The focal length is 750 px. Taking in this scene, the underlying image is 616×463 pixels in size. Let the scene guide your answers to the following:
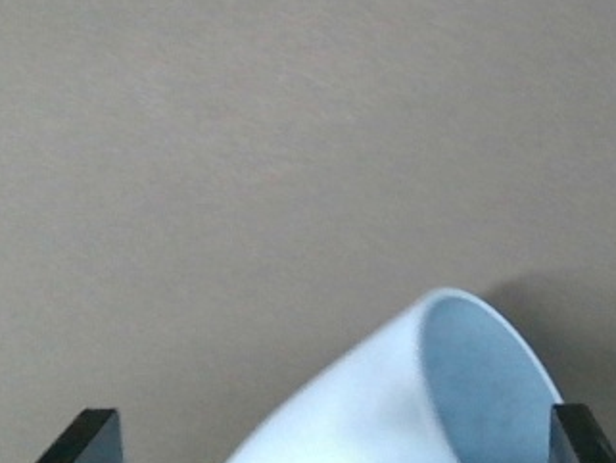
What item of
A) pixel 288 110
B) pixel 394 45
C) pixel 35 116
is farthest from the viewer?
pixel 35 116

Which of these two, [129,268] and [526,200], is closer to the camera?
[526,200]

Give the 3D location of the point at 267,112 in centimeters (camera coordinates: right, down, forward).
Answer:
(-1.4, -4.4, 27.3)

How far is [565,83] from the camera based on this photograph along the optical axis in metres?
0.227

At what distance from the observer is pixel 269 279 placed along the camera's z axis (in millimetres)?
284

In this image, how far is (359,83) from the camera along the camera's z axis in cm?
25.6

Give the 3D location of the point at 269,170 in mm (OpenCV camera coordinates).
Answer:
(-14, -23, 276)

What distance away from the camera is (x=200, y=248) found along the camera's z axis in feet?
0.965

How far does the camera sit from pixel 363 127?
25.8 centimetres

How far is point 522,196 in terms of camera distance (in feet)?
0.782

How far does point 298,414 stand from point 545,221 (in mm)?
98

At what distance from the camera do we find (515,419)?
224 mm

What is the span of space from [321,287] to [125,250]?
8.6 cm

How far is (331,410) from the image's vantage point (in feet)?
0.682

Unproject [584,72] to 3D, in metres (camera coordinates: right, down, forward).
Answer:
(0.087, -0.050, 0.224)

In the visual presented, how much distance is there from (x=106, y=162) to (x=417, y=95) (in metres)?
0.132

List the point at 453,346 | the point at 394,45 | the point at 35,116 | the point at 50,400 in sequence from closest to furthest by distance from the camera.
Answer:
the point at 453,346, the point at 394,45, the point at 35,116, the point at 50,400

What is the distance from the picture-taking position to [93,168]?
310mm

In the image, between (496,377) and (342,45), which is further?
(342,45)

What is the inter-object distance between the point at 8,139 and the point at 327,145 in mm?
146

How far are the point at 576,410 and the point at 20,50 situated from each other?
26.6cm

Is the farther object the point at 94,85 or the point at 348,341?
the point at 94,85

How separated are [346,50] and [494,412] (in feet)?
0.424
